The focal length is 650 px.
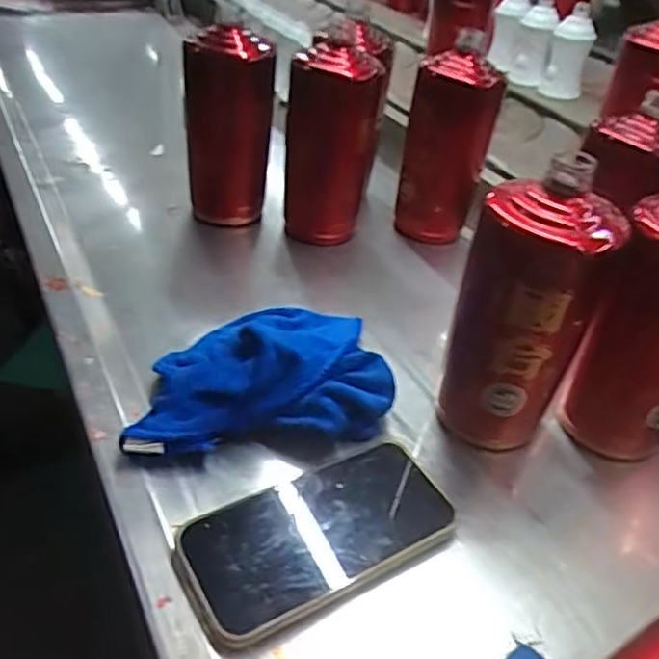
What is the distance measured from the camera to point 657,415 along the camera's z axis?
1.367 feet

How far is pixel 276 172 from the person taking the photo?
650 millimetres

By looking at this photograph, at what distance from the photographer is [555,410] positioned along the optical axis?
0.487 meters

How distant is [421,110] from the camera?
59.7cm

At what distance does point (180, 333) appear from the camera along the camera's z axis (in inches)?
21.04

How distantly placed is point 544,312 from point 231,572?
0.735 ft

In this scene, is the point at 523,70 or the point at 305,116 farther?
the point at 523,70

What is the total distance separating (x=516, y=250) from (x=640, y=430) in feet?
0.536

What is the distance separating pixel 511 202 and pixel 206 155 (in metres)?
0.491

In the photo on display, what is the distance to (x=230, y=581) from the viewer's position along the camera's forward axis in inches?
13.51

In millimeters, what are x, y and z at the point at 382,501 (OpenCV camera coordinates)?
(32, 104, 390)

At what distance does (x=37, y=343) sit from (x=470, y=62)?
1.871ft

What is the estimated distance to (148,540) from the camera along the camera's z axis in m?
0.363

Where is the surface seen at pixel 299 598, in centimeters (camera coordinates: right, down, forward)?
(-1.6, 14.1, 33.9)

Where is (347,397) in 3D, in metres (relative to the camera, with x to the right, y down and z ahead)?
(0.012, 0.045, 0.425)

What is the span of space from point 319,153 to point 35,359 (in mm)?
445

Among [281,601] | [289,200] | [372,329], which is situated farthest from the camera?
[289,200]

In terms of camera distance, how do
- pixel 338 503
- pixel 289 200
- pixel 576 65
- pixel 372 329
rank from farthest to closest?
pixel 576 65 > pixel 289 200 > pixel 372 329 > pixel 338 503

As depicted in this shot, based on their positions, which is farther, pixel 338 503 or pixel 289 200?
pixel 289 200

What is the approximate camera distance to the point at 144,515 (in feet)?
1.242

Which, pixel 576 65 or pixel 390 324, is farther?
pixel 576 65

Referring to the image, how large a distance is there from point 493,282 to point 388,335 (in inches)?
6.55

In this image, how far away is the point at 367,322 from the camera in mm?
549
